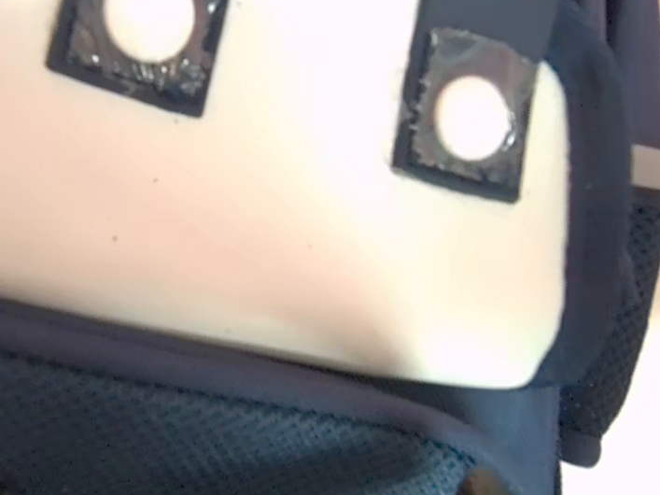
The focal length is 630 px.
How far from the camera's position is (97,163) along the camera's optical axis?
0.285 ft

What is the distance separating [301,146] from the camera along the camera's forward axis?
10.2cm

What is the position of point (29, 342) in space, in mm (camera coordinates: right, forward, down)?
(-42, 83, 12)

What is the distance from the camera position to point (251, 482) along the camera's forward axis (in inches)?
3.89

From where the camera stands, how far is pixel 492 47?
0.383ft

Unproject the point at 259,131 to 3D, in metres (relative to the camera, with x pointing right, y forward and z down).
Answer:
(-0.012, 0.098, -0.018)

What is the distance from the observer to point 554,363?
133 millimetres

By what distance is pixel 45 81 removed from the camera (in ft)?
0.269

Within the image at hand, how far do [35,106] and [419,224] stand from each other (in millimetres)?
66

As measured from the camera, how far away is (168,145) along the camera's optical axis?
0.300ft

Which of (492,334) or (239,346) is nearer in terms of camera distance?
(239,346)

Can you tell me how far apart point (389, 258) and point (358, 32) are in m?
0.036

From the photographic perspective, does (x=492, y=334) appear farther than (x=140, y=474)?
Yes

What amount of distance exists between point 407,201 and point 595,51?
4.8cm

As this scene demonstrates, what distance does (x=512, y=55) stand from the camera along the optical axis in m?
0.119

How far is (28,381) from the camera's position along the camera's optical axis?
84 mm

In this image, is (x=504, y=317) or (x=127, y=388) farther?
(x=504, y=317)

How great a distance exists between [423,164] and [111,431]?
0.065m

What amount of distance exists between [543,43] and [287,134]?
5.3 centimetres

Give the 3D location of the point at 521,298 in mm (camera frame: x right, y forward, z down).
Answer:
(34, 126, 8)
